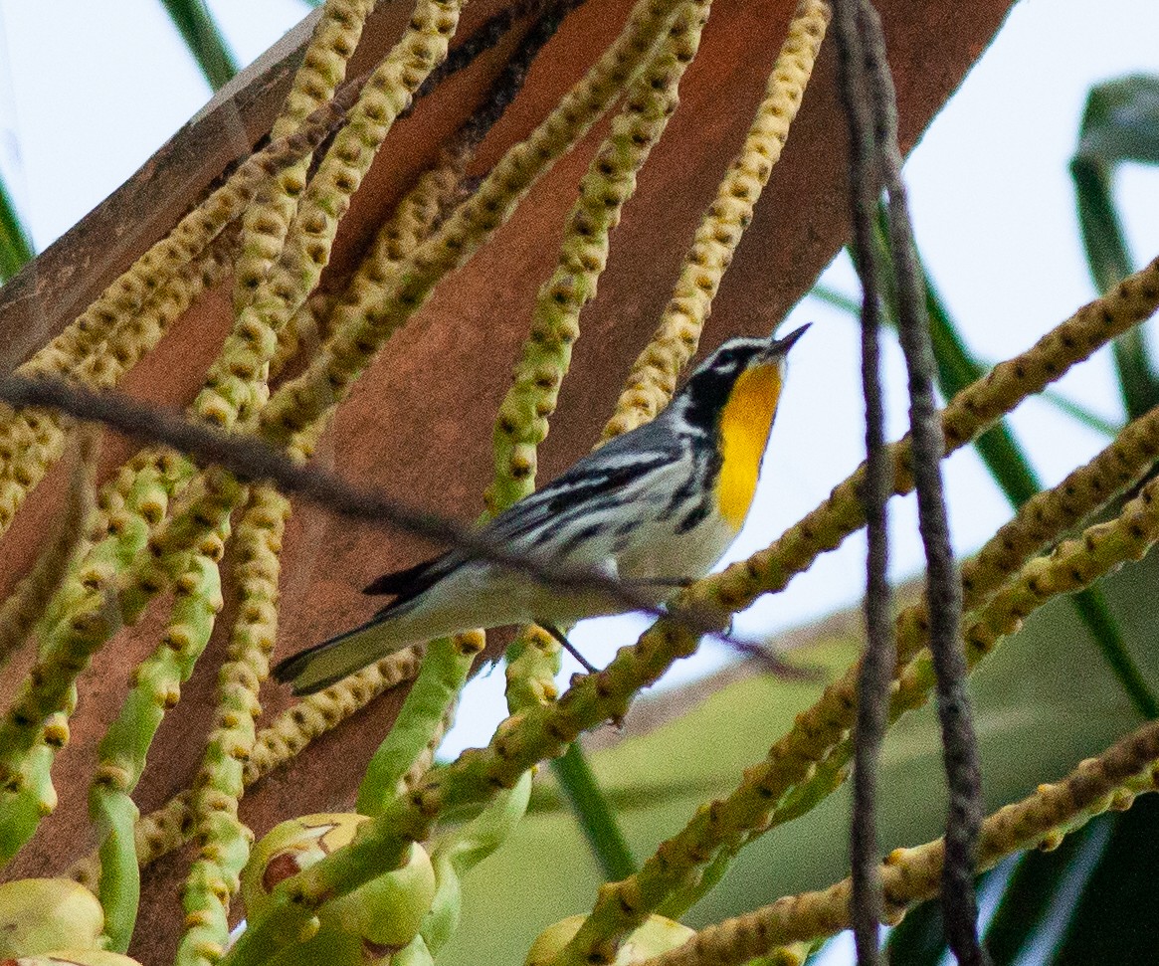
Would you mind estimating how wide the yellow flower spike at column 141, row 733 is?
0.4 inches
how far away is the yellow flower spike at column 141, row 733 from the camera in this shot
21.8 inches
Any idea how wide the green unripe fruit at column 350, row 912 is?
1.4 inches
